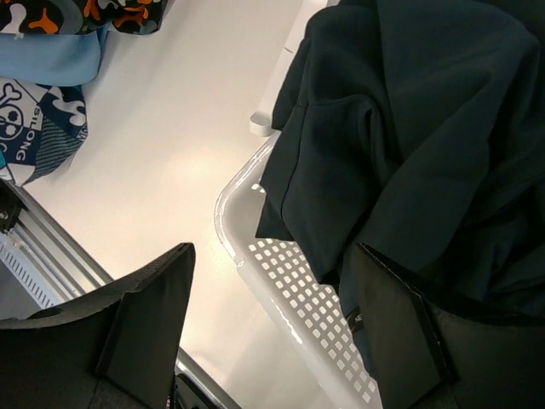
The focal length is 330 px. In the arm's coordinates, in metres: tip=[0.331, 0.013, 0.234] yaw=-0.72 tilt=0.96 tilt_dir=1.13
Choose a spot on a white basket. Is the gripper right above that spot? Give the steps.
White basket: at (303, 307)
Going straight down, the gripper lands at: (323, 239)
Offset right in the picture ≈ -0.030 m
Offset up in the picture ≈ -0.061 m
Picture right, in the arm's axes = (cos(yaw), sin(yaw)) = (cos(-0.72), sin(-0.72)) = (0.752, -0.659)
Picture up, in the arm's axes = (-sin(yaw), cos(yaw)) = (0.659, 0.752)
Move = offset right × picture right + offset up × picture up = -0.030 × (0.752, -0.659) + (-0.061) × (0.659, 0.752) = (-0.063, -0.026) m
Target = tip + move = (0.331, 0.013) + (-0.063, -0.026) = (0.268, -0.013) m
Length of the move = √((-0.063)² + (-0.026)²) = 0.068 m
Lined up (within 0.02 m)? 0.068 ≥ 0.02, so no
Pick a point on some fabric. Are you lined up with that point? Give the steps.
Fabric: at (21, 16)
Going straight down, the gripper lands at: (323, 239)
Offset right in the picture ≈ -0.344 m
Offset up in the picture ≈ 0.249 m
Picture right, in the arm's axes = (cos(yaw), sin(yaw)) = (cos(-0.72), sin(-0.72)) = (0.752, -0.659)
Picture up, in the arm's axes = (-sin(yaw), cos(yaw)) = (0.659, 0.752)
Move = offset right × picture right + offset up × picture up = -0.344 × (0.752, -0.659) + 0.249 × (0.659, 0.752) = (-0.095, 0.414) m
Target = tip + move = (0.331, 0.013) + (-0.095, 0.414) = (0.236, 0.427) m
Length of the move = √((-0.095)² + 0.414²) = 0.425 m
Lined up (within 0.02 m)? 0.425 ≥ 0.02, so no
